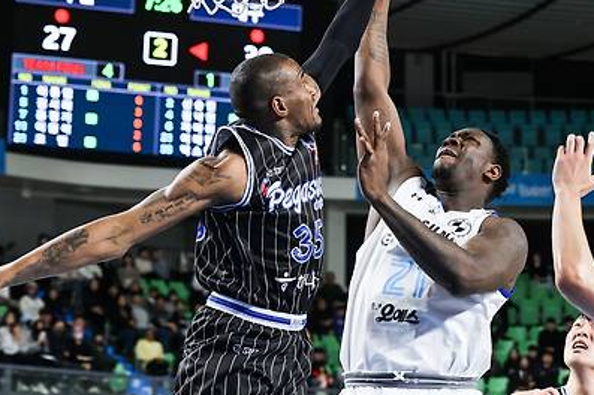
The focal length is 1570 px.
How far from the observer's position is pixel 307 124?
19.8 ft

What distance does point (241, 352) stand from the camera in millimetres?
5737

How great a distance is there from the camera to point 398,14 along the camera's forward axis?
29.5 metres

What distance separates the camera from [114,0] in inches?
834

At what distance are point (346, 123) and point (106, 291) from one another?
18.4 ft

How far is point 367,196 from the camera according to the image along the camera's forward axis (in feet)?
17.6

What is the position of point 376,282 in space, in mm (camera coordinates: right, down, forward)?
(309, 329, 6087)

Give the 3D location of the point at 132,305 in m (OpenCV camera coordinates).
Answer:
(-2.55, 1.69, 24.46)

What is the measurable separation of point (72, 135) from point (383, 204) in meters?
16.8

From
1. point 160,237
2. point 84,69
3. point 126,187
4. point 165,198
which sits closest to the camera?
point 165,198

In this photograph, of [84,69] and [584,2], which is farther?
[584,2]

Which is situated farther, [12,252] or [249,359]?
[12,252]

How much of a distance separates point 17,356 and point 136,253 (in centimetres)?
757

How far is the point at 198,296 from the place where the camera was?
1048 inches

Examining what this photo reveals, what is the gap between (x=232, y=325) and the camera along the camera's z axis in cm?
578

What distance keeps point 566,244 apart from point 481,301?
1.22 metres

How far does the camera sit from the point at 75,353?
21822 mm

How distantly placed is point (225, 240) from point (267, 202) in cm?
21

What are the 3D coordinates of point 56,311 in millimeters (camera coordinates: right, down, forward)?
(-3559, 1693, 23328)

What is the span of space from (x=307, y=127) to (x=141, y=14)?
50.6 ft

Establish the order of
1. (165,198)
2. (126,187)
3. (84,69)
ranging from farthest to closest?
(126,187)
(84,69)
(165,198)

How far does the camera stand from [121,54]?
70.2ft

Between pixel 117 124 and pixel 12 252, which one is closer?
pixel 117 124
